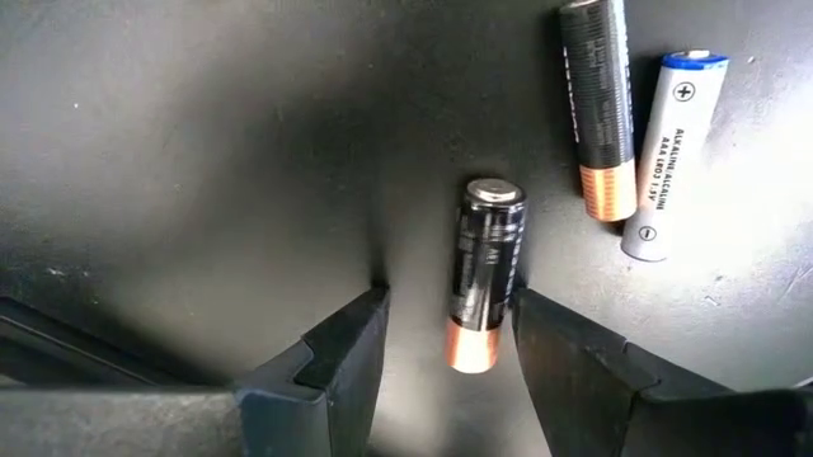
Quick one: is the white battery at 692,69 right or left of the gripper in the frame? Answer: Right
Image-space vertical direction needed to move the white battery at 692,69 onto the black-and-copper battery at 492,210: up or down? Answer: Down
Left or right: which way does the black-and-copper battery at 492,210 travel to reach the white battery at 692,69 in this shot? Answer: Right
